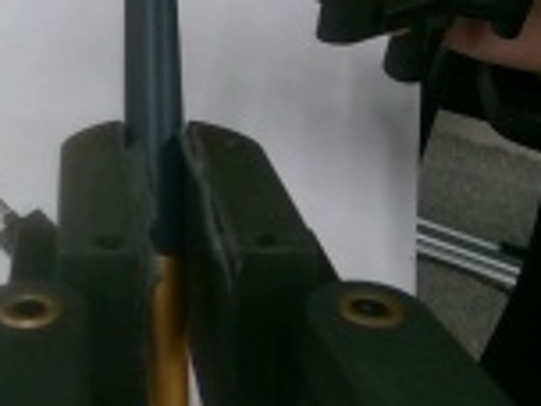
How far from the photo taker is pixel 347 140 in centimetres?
43.5

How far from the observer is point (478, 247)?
4.732ft

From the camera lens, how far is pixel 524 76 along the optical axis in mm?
422

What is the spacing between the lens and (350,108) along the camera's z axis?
455 millimetres

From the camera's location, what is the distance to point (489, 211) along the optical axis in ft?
5.040

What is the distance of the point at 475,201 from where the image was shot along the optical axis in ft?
5.073

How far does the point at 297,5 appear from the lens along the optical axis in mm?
516

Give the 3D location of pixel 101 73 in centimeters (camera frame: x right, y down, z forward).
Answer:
(-9.0, -6.9, 40.3)

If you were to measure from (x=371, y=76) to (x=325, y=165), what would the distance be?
97 millimetres

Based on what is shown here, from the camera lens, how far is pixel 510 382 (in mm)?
554

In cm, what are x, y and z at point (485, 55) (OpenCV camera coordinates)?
(9.7, -7.0, 38.9)

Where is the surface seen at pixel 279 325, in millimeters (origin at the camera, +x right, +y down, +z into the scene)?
(0, 11, 72)

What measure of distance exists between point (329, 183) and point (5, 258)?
0.568ft

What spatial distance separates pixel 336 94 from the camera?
0.462m
